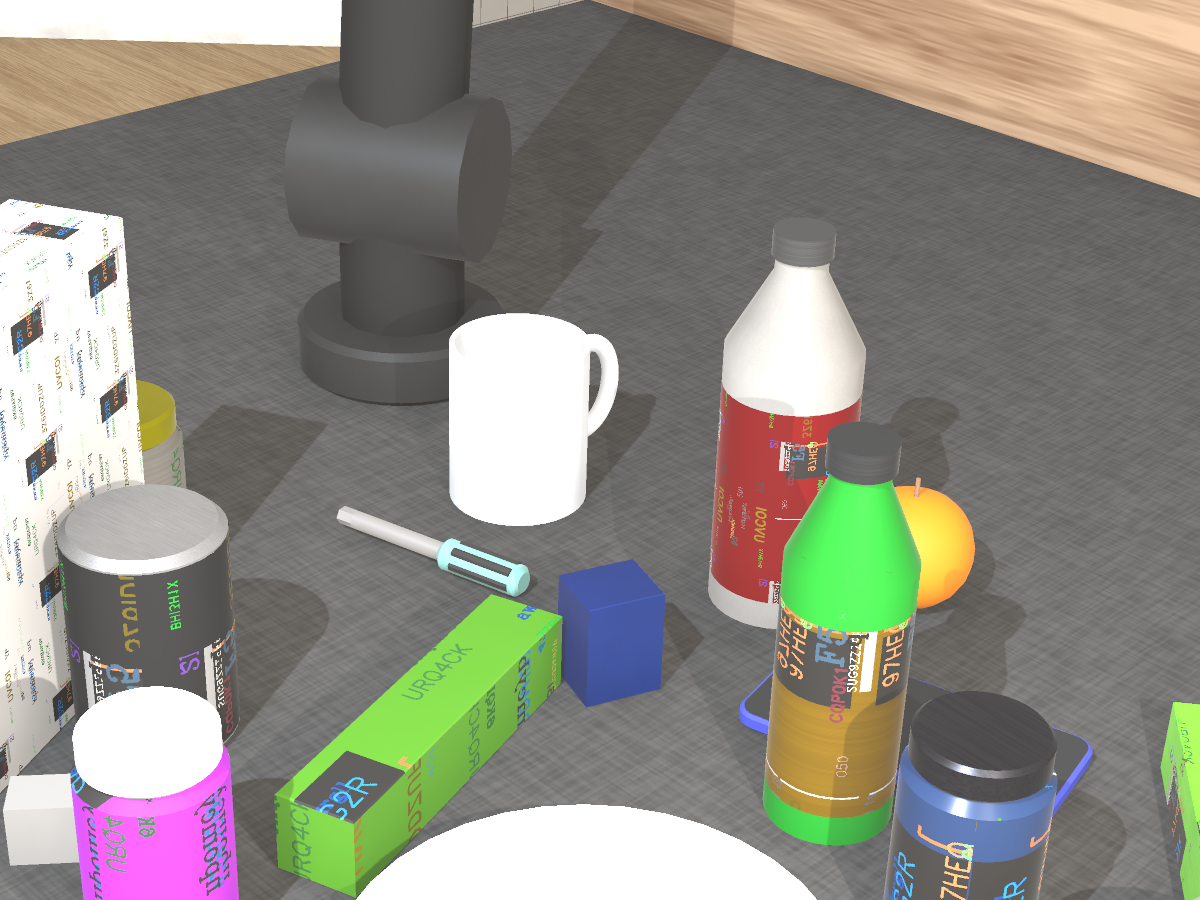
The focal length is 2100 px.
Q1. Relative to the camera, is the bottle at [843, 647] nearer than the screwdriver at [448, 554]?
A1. yes

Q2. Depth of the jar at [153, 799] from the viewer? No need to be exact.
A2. 0.78 meters.

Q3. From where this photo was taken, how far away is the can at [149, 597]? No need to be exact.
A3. I'd say 0.89 meters.

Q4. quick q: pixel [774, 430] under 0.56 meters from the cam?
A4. no

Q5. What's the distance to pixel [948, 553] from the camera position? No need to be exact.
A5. 1.05 meters or so.

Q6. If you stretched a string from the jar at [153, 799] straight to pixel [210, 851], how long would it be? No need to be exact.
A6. Looks like 0.04 meters.

